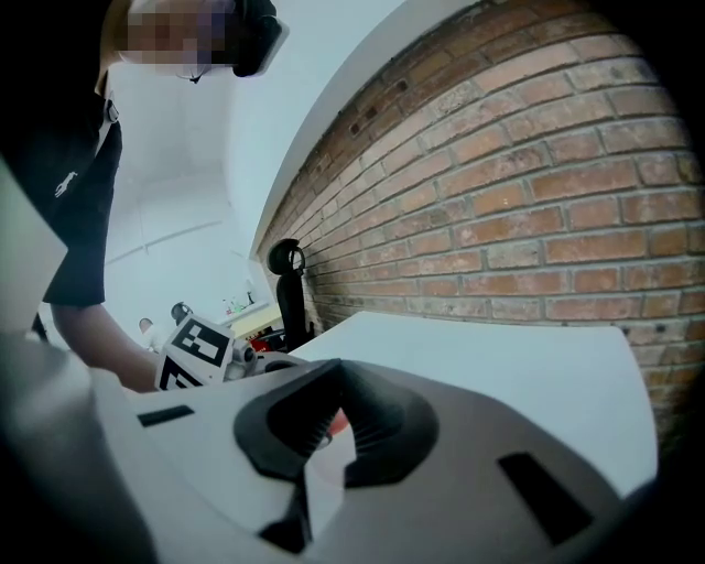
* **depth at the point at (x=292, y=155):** 50 cm
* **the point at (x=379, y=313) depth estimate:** 60 cm
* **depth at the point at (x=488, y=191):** 25 cm
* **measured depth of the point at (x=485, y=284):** 31 cm
